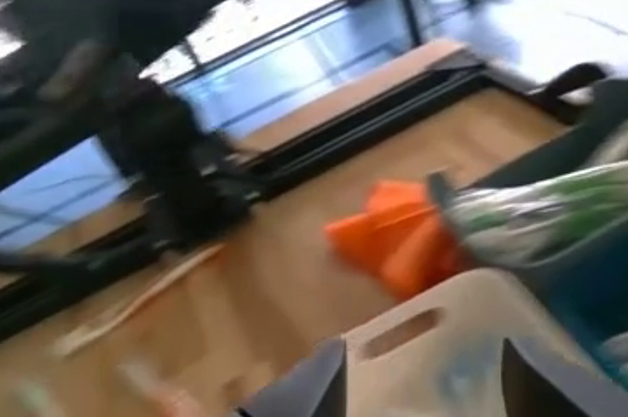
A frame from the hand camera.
Robot, how far are your fingertips from the orange cloth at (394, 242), in inches? No need to be exact. Spell it out. -> Fifteen inches
